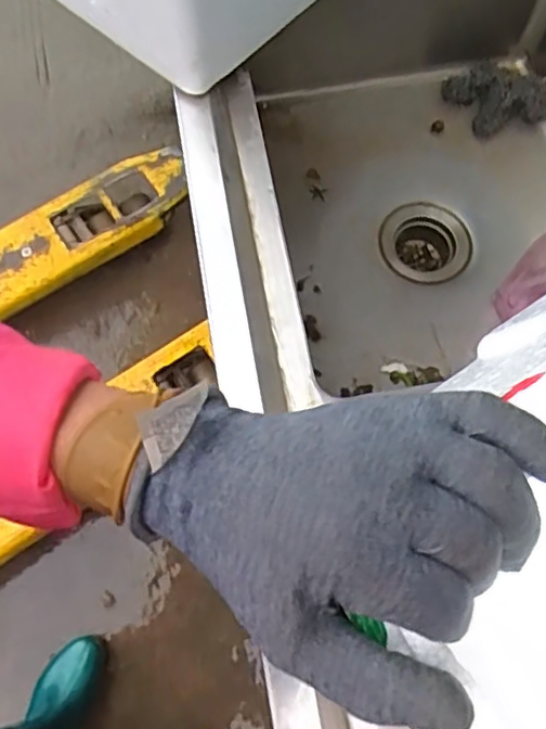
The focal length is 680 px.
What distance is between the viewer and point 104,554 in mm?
1188

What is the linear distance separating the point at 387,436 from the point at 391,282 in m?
0.63

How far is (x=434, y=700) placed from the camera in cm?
20.4

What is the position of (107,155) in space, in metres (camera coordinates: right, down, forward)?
(-0.348, -0.440, 1.415)

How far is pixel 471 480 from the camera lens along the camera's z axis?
0.21 meters

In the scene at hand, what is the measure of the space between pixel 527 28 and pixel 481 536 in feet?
2.96

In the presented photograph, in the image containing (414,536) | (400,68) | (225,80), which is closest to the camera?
(414,536)

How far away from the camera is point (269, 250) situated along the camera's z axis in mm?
557

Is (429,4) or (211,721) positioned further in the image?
(211,721)

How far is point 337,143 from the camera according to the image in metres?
0.89

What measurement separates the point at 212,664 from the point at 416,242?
0.75 m

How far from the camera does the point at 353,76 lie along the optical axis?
88.5 centimetres

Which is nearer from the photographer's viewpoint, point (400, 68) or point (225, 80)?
point (225, 80)

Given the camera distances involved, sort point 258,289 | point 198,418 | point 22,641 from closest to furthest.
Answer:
point 198,418 → point 258,289 → point 22,641

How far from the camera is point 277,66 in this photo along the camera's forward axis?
0.82m

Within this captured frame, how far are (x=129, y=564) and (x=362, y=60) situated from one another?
874 millimetres

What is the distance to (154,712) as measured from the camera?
44.27 inches

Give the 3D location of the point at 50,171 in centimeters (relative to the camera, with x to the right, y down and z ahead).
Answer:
(-47.1, -40.8, 142.4)

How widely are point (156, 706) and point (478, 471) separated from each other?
3.526 ft

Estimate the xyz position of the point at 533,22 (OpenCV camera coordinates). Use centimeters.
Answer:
(34.9, -45.8, 88.4)

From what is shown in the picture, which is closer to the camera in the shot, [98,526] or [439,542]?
[439,542]

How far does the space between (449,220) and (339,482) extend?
704mm

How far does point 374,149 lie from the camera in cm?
88.7
